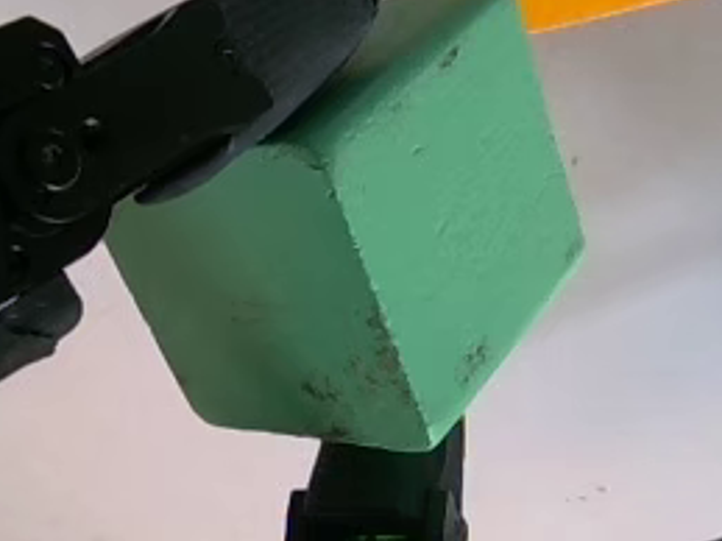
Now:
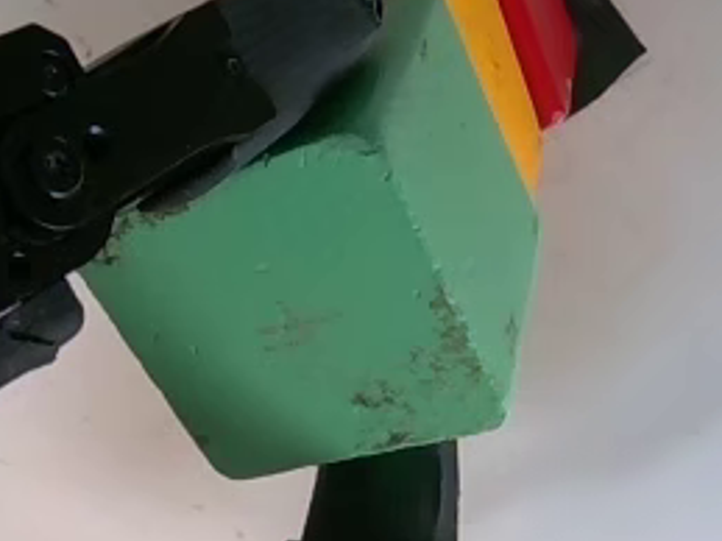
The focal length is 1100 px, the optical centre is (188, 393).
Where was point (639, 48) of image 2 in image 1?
out of view
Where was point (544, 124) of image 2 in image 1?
out of view
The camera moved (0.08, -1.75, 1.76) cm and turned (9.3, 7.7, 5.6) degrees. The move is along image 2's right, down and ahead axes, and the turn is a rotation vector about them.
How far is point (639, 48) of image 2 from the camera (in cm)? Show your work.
Match in image 1: out of view, so can't triangulate
Depth by eye ≈ 25.5 cm
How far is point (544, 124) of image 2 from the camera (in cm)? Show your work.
Match in image 1: out of view, so can't triangulate
Depth by eye ≈ 22.3 cm
